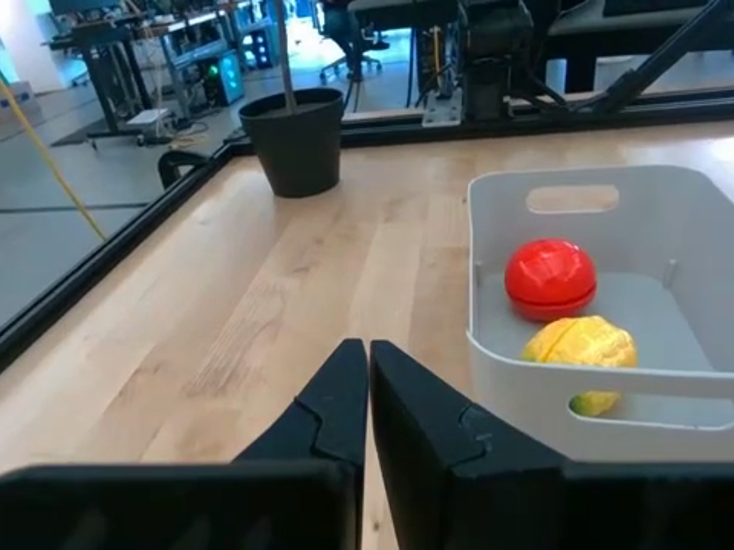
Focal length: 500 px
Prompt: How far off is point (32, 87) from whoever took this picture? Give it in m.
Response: 4.88m.

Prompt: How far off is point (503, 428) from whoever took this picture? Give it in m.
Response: 0.07m.

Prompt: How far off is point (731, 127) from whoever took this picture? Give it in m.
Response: 0.58m.

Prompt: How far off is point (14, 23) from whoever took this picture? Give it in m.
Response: 4.58m.

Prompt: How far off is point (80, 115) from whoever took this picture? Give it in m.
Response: 4.57m.

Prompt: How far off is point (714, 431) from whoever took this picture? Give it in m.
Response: 0.20m.

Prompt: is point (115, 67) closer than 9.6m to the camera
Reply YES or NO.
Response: YES.

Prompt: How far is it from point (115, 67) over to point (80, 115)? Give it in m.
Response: 0.99m.

